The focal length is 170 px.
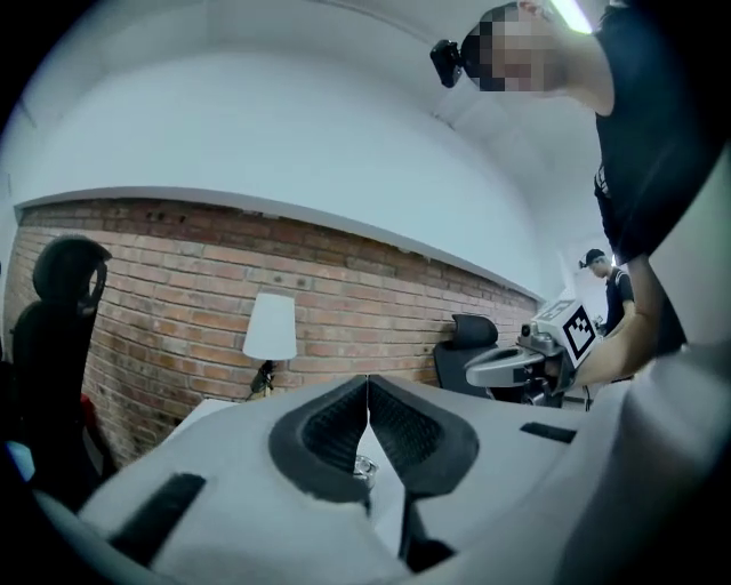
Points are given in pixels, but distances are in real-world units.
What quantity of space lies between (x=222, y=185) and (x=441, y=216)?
95.3 centimetres

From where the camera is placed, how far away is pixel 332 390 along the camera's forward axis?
0.08m

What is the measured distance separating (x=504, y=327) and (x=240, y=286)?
1725 mm

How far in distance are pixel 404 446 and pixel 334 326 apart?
0.62m

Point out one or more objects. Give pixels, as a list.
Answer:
- cup (363, 465)

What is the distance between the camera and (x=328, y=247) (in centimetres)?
69.9

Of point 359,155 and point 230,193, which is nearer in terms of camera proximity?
point 230,193

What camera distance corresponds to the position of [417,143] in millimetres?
861

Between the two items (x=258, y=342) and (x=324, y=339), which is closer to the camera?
(x=258, y=342)

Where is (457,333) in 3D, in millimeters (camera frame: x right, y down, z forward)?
(433, 201, 747)

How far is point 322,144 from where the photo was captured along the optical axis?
0.59 metres

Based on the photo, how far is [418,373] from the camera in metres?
0.77

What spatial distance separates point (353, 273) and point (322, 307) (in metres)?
0.20

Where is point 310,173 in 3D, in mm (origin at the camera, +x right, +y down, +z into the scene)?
(-213, -446, 556)

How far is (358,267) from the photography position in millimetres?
737

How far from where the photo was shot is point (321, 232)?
69.5cm

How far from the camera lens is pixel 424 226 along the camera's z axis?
733mm

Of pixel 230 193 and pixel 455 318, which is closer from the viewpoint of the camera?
pixel 230 193
